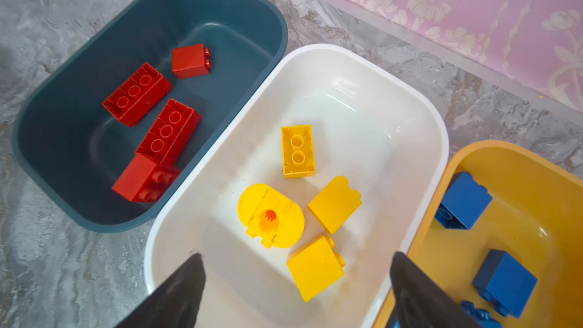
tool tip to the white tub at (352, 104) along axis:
177 mm
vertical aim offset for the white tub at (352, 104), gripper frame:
up 12 mm
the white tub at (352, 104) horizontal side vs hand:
right
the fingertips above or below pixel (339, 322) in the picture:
above
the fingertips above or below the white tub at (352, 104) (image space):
below
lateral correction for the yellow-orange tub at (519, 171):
right
